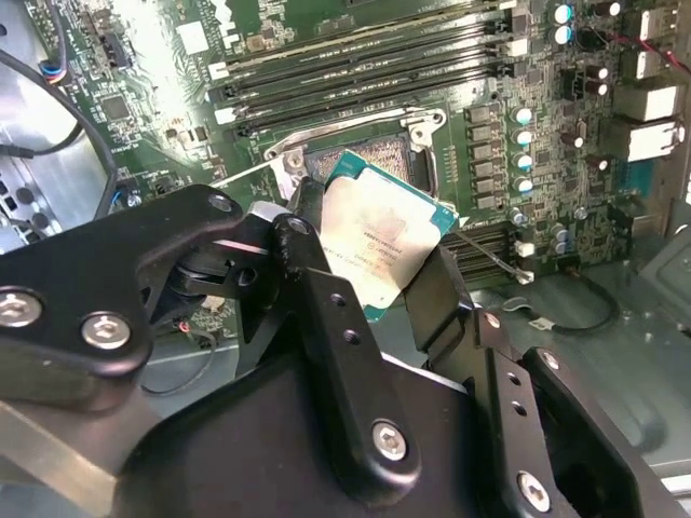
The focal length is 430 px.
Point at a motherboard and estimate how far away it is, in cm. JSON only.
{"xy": [529, 112], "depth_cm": 22.9}
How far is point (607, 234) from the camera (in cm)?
27.7
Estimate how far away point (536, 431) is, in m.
0.082
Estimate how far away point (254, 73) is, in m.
0.221
